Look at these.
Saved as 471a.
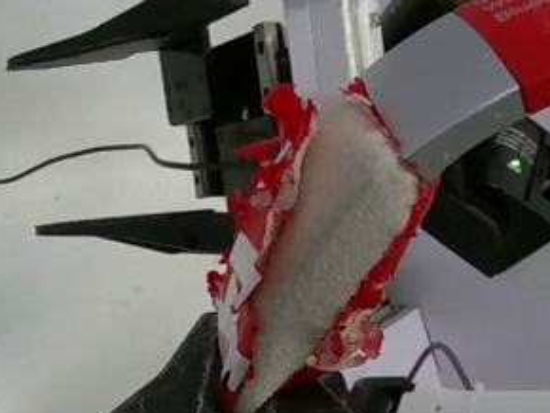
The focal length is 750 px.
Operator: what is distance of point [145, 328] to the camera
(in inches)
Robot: 24.5
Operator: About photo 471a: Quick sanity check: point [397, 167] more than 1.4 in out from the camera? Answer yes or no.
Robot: Yes.
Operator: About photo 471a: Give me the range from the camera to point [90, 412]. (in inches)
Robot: 22.4
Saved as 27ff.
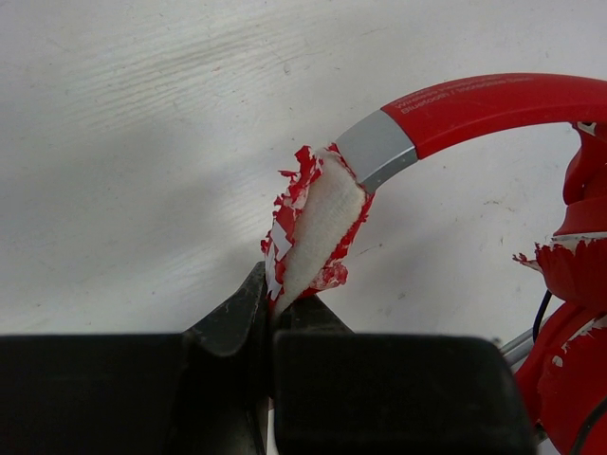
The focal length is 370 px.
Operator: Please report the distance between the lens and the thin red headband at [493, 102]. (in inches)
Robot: 3.3
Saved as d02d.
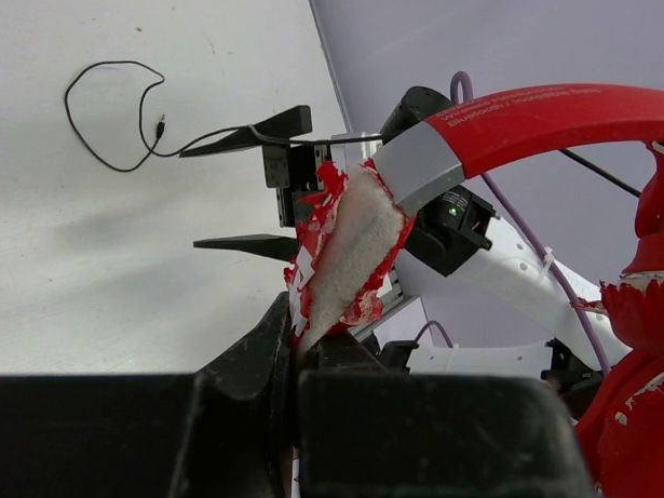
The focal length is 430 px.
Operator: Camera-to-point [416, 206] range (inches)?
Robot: 3.3
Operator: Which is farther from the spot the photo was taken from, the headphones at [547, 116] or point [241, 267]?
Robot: point [241, 267]
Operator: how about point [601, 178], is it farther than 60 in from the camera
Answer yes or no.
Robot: No.
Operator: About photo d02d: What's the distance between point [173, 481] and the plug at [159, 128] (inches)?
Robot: 22.5
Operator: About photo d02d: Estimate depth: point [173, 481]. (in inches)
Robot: 1.4
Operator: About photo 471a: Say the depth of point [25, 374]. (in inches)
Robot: 21.1
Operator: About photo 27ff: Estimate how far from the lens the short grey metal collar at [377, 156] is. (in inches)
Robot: 3.3
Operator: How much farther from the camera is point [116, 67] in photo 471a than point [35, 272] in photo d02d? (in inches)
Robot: 9.9
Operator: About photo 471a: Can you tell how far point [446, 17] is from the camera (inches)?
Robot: 3.6
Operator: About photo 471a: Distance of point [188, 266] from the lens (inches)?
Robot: 26.6
